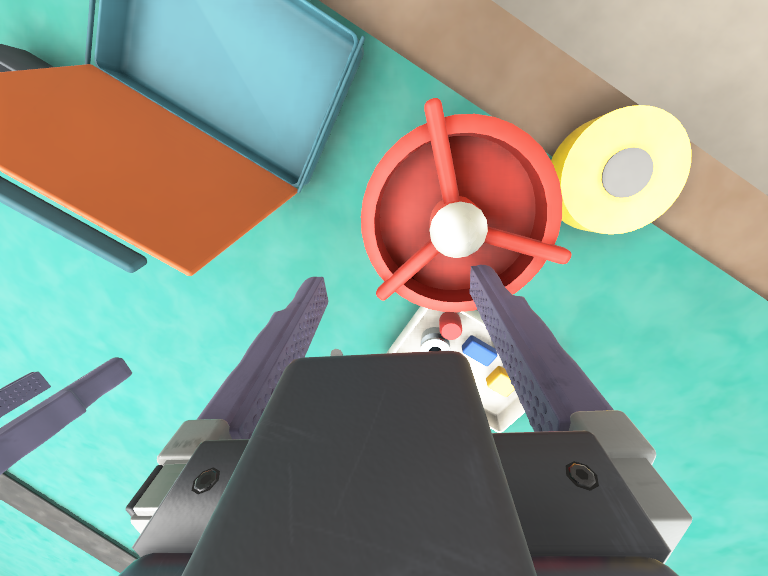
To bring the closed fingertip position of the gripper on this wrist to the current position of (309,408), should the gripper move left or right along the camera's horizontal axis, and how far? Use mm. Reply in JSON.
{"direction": "left", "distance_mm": 18}

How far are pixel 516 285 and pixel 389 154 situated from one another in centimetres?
9.7

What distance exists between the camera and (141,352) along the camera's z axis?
1.527 feet

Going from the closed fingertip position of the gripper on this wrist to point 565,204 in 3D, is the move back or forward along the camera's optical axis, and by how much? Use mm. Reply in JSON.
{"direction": "forward", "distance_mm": 99}

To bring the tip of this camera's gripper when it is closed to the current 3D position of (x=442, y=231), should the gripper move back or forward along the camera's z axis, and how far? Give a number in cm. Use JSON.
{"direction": "back", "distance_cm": 2.4}

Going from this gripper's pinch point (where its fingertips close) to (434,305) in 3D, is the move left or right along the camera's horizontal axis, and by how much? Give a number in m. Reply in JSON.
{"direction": "right", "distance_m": 0.023}

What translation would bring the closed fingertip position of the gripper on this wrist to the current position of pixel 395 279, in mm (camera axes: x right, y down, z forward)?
(-1, -3, 0)

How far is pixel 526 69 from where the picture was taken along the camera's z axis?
0.267 metres

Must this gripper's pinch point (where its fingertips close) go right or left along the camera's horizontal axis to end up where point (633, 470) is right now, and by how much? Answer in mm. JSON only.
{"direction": "right", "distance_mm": 43}

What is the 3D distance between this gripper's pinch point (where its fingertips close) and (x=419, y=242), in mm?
32

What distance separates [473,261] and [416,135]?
0.079 m

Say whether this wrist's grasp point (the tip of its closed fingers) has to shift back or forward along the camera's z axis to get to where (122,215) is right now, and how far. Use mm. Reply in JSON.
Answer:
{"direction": "forward", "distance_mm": 34}

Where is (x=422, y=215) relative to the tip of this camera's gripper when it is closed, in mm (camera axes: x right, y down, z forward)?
(15, -40, 6)

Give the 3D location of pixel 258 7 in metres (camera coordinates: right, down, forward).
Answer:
(-0.113, -0.253, 0.269)

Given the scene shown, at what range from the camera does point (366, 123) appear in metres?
0.295

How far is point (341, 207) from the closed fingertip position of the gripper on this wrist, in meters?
0.193

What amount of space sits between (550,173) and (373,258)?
0.319ft

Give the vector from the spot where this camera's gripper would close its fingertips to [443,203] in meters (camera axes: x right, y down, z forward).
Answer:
(0.024, -0.042, -0.014)

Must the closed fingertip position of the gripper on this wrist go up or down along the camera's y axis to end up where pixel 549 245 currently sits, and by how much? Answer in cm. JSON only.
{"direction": "up", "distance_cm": 2.0}

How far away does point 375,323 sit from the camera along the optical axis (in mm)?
384
